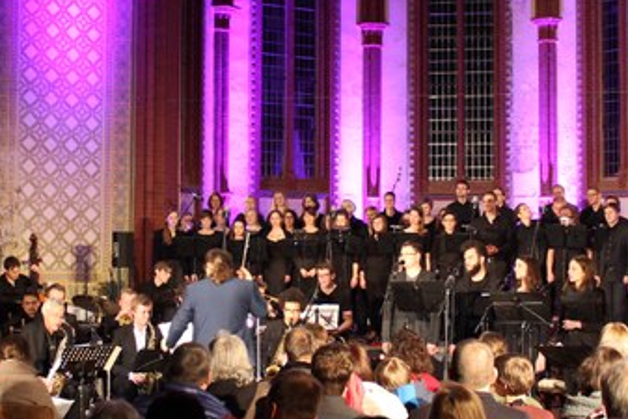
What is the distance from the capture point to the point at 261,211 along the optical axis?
27128 millimetres

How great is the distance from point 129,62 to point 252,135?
25.0 ft

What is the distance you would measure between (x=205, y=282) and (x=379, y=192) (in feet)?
55.0

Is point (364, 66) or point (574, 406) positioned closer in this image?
point (574, 406)

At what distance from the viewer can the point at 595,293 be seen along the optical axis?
552 inches

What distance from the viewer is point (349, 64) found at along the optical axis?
28.3 metres

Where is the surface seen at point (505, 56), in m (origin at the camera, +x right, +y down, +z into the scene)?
(3.95, -3.15, 27.88)

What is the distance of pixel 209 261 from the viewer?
11.2 metres

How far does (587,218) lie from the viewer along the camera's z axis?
60.5ft

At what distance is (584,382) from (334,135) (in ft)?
65.4

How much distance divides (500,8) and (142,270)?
11950 mm

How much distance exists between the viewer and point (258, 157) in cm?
2719

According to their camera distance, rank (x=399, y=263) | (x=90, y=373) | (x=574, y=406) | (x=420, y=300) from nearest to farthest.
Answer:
1. (x=574, y=406)
2. (x=90, y=373)
3. (x=420, y=300)
4. (x=399, y=263)

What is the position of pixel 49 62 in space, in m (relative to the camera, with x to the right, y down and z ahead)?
(-3.76, -2.09, 19.04)

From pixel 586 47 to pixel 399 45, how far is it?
391 centimetres

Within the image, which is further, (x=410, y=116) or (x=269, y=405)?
(x=410, y=116)

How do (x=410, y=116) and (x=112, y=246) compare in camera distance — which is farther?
(x=410, y=116)

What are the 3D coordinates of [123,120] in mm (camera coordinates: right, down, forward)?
(-2758, -1298, 19497)

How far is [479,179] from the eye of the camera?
91.0ft

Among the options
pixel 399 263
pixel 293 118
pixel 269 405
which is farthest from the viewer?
pixel 293 118

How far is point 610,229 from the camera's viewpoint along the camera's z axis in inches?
681

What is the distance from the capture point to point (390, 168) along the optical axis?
28.1 meters

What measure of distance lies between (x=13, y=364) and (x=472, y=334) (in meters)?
8.97
